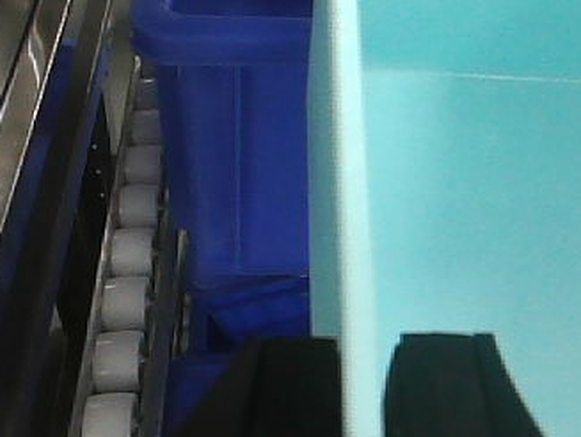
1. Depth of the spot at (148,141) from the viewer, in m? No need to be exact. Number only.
0.60
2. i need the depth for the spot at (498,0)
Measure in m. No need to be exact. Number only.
0.22
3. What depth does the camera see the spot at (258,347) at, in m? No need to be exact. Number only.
0.11
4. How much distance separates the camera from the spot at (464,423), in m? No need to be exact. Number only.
0.09
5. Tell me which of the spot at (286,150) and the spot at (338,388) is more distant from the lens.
spot at (286,150)
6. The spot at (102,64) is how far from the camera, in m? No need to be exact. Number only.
0.67
